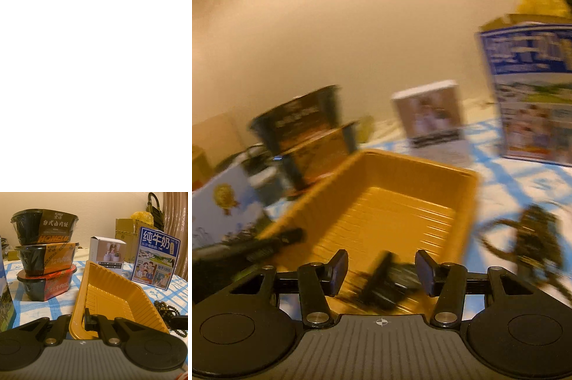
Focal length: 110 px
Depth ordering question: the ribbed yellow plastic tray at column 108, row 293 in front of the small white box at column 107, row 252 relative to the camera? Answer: yes
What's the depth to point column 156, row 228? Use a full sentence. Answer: Measured from the camera, point column 156, row 228 is 0.849 m away.
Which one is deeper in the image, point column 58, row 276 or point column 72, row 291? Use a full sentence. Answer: Between point column 72, row 291 and point column 58, row 276, the greater distance from the camera belongs to point column 72, row 291.
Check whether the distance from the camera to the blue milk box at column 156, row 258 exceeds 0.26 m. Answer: yes
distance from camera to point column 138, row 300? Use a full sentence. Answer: Point column 138, row 300 appears at a camera distance of 0.313 m.
